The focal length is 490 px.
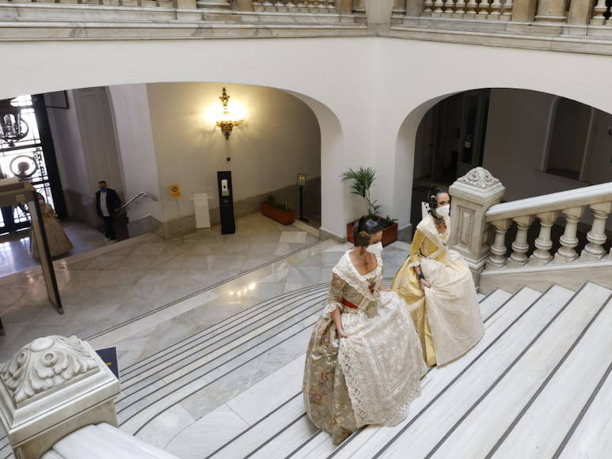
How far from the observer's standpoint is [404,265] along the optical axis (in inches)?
177

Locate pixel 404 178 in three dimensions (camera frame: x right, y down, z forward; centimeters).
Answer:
(199, -102, 938)

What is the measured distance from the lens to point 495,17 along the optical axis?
6661 mm

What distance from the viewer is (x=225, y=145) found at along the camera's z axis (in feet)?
36.2

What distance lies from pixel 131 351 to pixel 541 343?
17.8 ft

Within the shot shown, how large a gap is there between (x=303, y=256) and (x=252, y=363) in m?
3.68

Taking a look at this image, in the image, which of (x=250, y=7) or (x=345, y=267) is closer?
(x=345, y=267)

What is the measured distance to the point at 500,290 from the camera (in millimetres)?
4915

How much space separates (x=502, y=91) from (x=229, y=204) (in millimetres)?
7158

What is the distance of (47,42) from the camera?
5.51 metres

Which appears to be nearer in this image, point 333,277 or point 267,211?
point 333,277

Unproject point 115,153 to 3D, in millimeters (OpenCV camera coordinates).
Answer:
(-4140, -1772, 11745)

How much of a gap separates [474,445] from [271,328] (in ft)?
14.3

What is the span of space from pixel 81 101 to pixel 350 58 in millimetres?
6388

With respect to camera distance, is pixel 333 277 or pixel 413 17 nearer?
pixel 333 277

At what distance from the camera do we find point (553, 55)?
593 cm

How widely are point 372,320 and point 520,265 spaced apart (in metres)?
2.08

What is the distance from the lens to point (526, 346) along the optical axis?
12.1 feet

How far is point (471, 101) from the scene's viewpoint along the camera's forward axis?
1311 cm

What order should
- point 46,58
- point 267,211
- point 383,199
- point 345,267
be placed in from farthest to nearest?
1. point 267,211
2. point 383,199
3. point 46,58
4. point 345,267

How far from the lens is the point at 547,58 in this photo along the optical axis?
602 cm

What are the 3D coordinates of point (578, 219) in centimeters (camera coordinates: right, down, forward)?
(248, -8, 408)

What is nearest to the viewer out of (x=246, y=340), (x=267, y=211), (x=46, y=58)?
(x=46, y=58)
